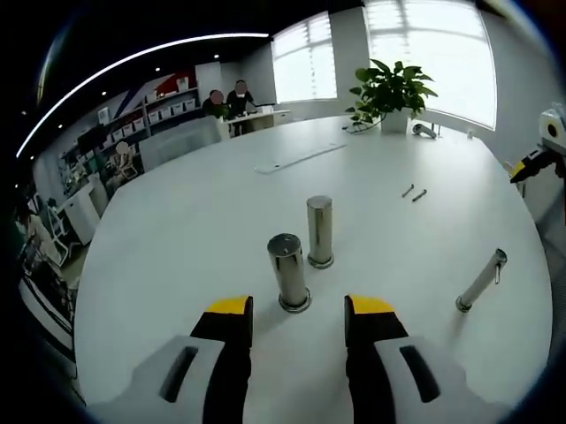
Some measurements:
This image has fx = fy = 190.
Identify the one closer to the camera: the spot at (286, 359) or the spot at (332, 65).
The spot at (286, 359).
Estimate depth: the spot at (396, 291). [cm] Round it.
Around 14 centimetres.
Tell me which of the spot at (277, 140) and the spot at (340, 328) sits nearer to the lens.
The spot at (340, 328).
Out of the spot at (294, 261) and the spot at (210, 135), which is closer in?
The spot at (294, 261).
